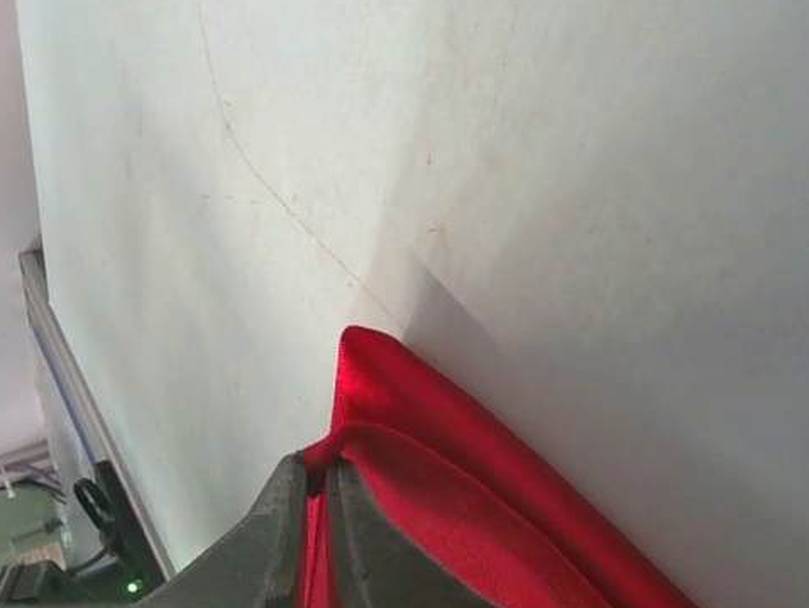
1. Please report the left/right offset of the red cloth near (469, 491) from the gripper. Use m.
0.030 m right, roughly.
